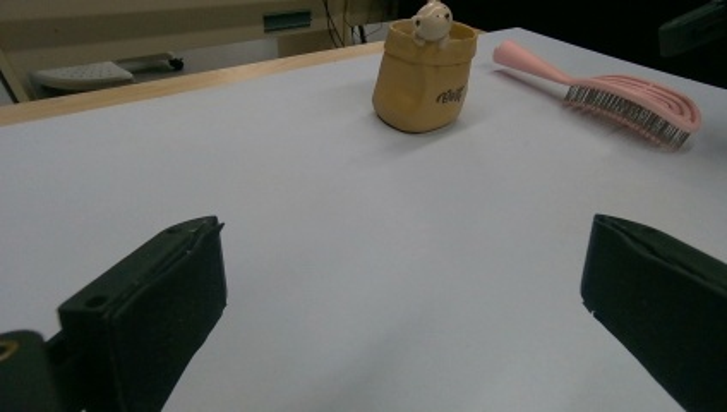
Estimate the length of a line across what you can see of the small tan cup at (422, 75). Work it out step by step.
Actual size ≈ 7.5 cm
Edge pixels: (381, 66), (466, 85)
Size in the image = √((466 − 381)² + (85 − 66)²) = 87 px
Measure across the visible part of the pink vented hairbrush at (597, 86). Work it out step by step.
Actual size ≈ 22.0 cm
Edge pixels: (501, 43), (695, 131)
Size in the image = √((695 − 501)² + (131 − 43)²) = 213 px
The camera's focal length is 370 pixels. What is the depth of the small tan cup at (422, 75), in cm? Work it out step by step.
Distance = focal length × actual size / size in the image = 370 × 7.5 / 87 = 31.9 cm
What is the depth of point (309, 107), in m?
0.356
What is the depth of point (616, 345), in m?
0.178
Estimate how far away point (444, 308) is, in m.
0.188
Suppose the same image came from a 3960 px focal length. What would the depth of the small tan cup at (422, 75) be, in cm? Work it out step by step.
Distance = focal length × actual size / size in the image = 3960 × 7.5 / 87 = 341.4 cm
